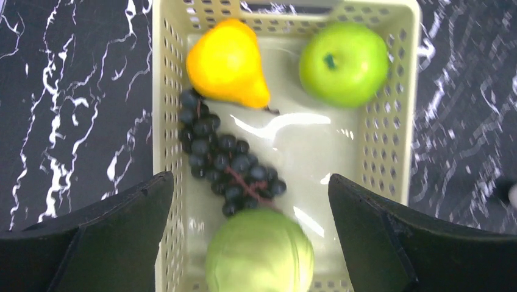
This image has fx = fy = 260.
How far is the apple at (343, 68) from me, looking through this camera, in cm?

21.6

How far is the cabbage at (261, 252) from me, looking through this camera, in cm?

20.2

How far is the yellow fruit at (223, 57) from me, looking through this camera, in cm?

21.2

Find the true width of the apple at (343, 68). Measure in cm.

7.4

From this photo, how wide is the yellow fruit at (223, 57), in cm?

6.2

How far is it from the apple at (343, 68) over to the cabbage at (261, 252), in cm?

16.1

